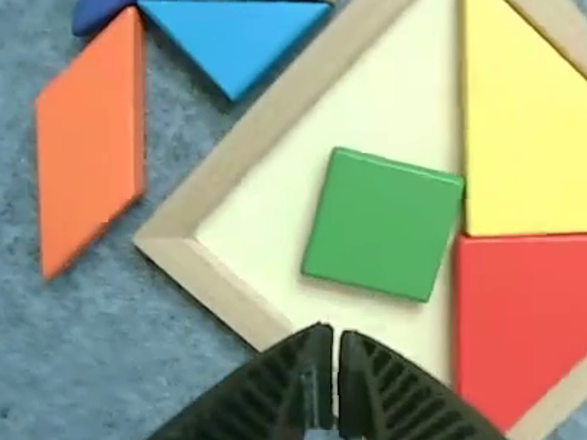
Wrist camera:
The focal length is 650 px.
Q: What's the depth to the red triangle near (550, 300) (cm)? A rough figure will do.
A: 17 cm
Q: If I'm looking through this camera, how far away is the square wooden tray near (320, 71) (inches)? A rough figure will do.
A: 7 in
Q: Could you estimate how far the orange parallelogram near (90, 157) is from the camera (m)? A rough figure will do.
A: 0.17 m
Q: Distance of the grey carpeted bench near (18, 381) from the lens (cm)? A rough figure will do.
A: 19 cm
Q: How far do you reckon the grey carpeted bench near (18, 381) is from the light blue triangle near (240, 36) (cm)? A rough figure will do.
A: 12 cm
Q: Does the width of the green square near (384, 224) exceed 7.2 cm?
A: Nope
